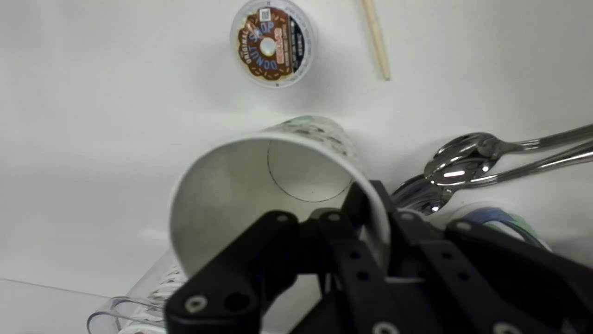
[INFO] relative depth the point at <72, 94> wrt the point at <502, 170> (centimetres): 5.7
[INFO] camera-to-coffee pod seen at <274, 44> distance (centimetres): 19.1
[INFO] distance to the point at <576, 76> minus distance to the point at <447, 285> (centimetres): 12.1
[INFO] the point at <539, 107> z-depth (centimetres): 21.8
